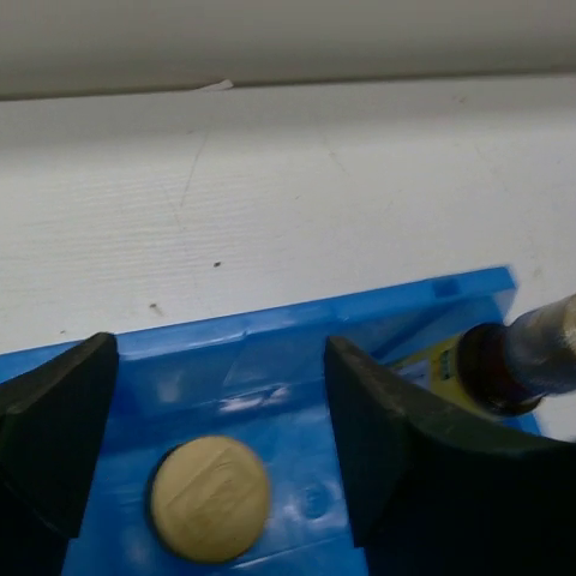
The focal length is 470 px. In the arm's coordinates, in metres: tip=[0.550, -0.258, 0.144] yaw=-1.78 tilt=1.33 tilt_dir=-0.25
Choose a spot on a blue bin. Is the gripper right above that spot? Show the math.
Blue bin: at (239, 377)
Spot straight below the gripper: (195, 415)
Offset right in the picture ~ 0.017 m
Offset up in the picture ~ 0.009 m
Picture right, in the arm's axes = (cos(yaw), sin(yaw)) = (cos(-1.78), sin(-1.78)) = (-0.208, -0.978)
Picture up, in the arm's axes = (-sin(yaw), cos(yaw)) = (0.978, -0.208)
Move = offset right * picture right + offset up * picture up = 0.017 * (-0.208, -0.978) + 0.009 * (0.978, -0.208) = (0.005, -0.018) m
New position = tip + move = (0.550, -0.258) + (0.005, -0.018) = (0.555, -0.276) m
Length of the move = sqrt(0.005**2 + (-0.018)**2) = 0.019 m
Lined up (within 0.02 m)? 0.019 < 0.02, so yes
